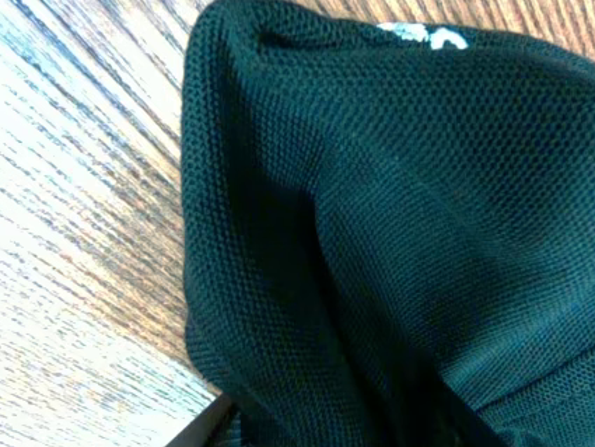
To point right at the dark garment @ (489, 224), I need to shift 24 millimetres to the right and 43 millimetres up.
